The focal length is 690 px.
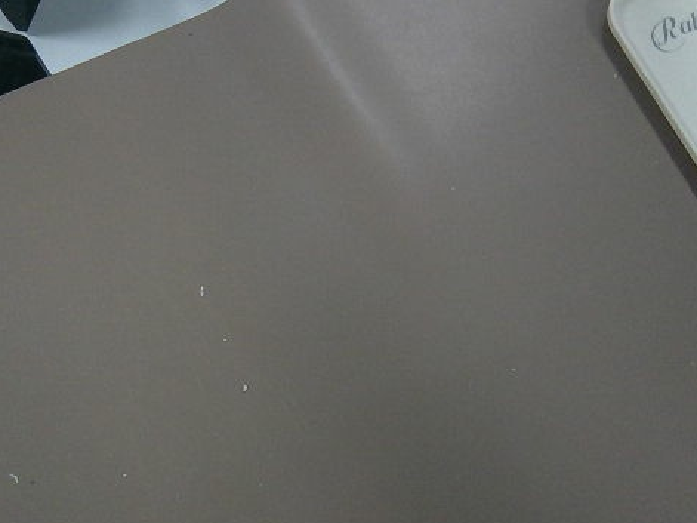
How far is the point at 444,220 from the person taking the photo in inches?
19.18

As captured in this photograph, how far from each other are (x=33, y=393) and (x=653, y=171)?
0.45 metres

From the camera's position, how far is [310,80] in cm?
51.3

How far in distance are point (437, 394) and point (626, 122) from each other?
246mm

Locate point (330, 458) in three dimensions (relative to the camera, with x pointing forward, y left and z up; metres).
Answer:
(0.436, 0.011, -0.125)

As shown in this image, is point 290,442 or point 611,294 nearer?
point 290,442

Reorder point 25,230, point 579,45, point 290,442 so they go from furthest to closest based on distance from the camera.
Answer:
1. point 579,45
2. point 25,230
3. point 290,442

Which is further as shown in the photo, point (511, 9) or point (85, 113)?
point (511, 9)

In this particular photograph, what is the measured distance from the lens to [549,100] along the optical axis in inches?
20.42

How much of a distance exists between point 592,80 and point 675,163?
0.278ft

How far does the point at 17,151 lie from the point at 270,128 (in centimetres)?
18.3

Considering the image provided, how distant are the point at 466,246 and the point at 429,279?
0.116 ft

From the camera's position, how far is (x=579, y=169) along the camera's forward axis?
504mm

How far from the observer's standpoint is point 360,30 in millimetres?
528

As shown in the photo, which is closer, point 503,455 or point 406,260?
point 503,455

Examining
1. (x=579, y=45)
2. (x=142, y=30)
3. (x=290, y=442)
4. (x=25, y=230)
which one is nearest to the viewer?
(x=290, y=442)

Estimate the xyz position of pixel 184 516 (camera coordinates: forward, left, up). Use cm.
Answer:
(42.0, 10.2, -15.8)

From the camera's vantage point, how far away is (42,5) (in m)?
0.64

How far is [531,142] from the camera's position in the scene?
50.8 centimetres

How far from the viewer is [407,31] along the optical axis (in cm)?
53.0

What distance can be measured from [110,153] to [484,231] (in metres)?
0.27

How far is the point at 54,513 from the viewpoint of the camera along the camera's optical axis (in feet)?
1.36

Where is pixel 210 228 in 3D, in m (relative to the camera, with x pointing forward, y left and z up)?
(0.475, 0.096, 0.023)
